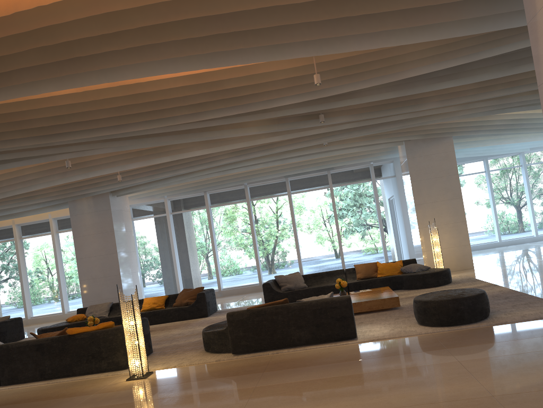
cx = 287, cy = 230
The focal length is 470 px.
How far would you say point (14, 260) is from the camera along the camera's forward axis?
54.1ft

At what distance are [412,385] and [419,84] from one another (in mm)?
5335

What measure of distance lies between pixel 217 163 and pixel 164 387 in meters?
6.83

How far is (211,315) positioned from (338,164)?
6.27 metres

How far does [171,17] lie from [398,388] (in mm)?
4132

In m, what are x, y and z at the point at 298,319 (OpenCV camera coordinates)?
(0.14, 1.14, 6.12)

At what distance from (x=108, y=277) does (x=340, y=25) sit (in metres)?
10.5

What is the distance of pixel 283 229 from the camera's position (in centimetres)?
1552

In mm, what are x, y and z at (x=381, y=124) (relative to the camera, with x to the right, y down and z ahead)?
(2020, -2294, 10135)

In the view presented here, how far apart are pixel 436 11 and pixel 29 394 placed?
22.0 feet

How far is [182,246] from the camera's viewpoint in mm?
15881

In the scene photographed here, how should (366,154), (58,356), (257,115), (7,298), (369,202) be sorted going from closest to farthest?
1. (58,356)
2. (257,115)
3. (366,154)
4. (369,202)
5. (7,298)

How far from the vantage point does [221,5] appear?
4725mm

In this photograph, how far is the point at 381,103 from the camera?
28.7ft

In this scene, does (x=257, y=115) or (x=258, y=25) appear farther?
(x=257, y=115)

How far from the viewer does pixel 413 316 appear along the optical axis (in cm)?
702

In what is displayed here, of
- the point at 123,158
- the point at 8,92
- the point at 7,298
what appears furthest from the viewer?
the point at 7,298

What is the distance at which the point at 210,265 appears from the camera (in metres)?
15.8

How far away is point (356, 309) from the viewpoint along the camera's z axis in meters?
7.86

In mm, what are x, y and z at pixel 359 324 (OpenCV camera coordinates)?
(1073, 1394, 7010)

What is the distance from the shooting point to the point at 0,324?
11.3 metres

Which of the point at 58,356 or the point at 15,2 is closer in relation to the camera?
the point at 15,2

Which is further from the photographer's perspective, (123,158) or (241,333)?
(123,158)
